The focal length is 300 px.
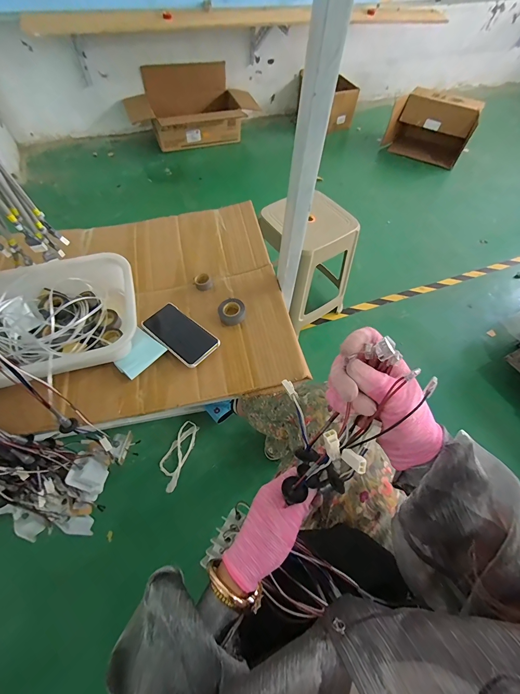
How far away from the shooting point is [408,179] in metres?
1.909

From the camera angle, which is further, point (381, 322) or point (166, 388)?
point (381, 322)

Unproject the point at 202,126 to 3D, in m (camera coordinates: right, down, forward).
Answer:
(-0.354, -1.347, 1.847)

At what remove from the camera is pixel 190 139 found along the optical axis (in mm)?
1888

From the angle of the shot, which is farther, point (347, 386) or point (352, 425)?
point (352, 425)

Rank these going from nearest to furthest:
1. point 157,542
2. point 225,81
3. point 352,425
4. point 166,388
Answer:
point 352,425, point 166,388, point 157,542, point 225,81

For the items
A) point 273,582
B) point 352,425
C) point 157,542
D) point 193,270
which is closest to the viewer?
point 352,425

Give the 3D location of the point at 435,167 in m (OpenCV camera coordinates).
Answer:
(1.128, -1.154, 1.945)

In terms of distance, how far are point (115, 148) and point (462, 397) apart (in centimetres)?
236.2

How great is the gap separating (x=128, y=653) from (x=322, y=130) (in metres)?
0.638

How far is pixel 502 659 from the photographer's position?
7.18 inches

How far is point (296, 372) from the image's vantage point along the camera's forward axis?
554 mm

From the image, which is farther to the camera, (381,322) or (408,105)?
(408,105)

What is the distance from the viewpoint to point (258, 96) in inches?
79.94

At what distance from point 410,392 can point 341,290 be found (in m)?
1.089

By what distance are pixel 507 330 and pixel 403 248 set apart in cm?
72.3

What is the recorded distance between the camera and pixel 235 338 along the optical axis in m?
0.601

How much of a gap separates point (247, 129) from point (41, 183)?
130.6 cm

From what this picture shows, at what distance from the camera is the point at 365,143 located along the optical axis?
206.0 centimetres

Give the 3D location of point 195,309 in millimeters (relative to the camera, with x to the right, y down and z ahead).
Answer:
(-138, -81, 650)

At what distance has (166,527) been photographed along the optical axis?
81.0cm

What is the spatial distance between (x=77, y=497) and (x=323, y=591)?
0.528 m

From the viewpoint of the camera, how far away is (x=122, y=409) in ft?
1.722
